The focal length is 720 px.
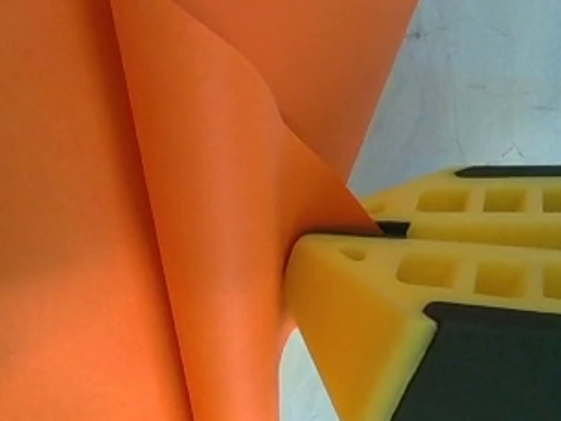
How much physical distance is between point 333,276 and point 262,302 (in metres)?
0.014

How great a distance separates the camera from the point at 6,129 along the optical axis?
98 millimetres

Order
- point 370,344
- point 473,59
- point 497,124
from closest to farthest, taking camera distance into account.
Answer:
point 370,344
point 473,59
point 497,124

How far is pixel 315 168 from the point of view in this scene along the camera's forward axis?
14.0 centimetres

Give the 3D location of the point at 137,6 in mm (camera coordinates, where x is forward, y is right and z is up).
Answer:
(102, -21, 29)

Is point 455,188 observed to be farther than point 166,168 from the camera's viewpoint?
Yes

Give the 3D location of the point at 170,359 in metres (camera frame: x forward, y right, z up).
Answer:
(0.133, -0.021, -0.028)

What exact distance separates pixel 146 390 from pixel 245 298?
0.084ft

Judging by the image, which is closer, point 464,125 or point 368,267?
point 368,267

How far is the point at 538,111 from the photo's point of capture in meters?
0.260

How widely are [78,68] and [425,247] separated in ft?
0.236

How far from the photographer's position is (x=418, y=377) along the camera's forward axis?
0.124 metres

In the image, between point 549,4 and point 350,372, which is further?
point 549,4

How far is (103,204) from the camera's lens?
114mm

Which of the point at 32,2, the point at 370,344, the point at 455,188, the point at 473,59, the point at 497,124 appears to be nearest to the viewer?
the point at 32,2

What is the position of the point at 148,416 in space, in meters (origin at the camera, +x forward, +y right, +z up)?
(0.133, -0.025, -0.039)

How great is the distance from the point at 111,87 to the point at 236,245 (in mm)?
33

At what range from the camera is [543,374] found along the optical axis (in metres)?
0.116

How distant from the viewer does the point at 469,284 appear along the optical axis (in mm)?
128

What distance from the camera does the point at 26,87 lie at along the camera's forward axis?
3.89 inches

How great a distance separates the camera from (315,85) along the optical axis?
0.502 ft

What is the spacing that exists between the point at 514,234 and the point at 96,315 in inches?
3.15
